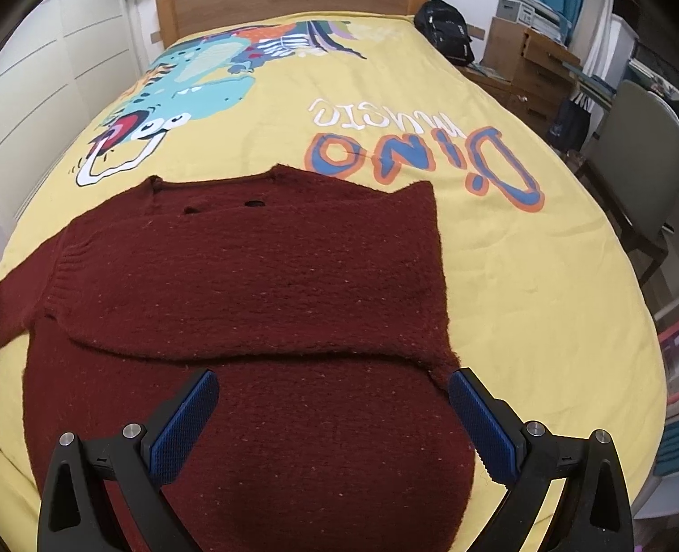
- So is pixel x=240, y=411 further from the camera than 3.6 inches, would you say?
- yep
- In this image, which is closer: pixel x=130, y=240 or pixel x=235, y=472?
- Pixel x=235, y=472, I think.
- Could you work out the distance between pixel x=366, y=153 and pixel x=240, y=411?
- roughly 12.9 inches
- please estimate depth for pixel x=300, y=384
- About 7.4 inches from the camera.
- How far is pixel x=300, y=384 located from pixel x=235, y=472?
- Approximately 3.3 inches.
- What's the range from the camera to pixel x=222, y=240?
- Pixel x=222, y=240 sits about 9.8 inches away.
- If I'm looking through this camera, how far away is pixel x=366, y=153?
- Pixel x=366, y=153 sits about 13.4 inches away.
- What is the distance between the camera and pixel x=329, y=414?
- The camera is 7.0 inches from pixel x=329, y=414.
